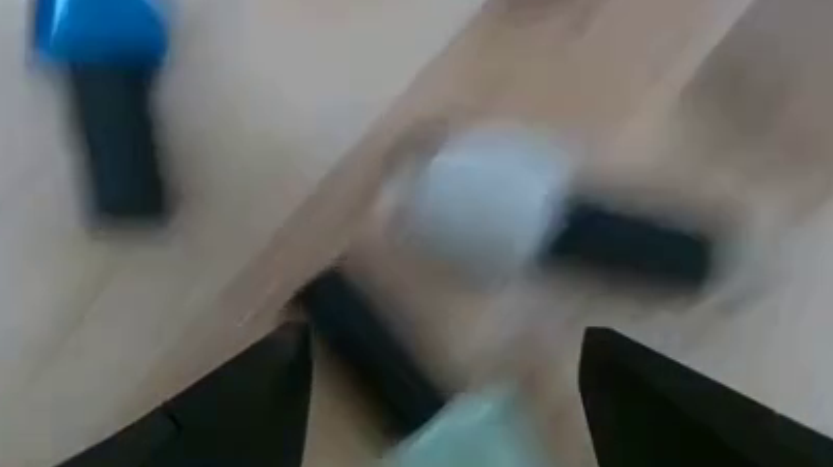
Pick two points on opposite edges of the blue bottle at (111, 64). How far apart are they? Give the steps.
True span ≈ 2.0 cm
Opposite edges: (52, 65), (160, 64)
Span in the image = √((160 - 52)² + (65 - 64)²) = 108 px
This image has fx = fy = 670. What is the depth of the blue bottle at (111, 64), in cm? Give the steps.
Depth = focal length × true span / span in the image = 670 × 2.0 / 108 = 12.4 cm
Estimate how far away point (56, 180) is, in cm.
13.1
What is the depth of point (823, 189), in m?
0.135
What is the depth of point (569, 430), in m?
0.125
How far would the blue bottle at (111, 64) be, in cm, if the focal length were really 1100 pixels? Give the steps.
Depth = focal length × true span / span in the image = 1100 × 2.0 / 108 = 20.4 cm
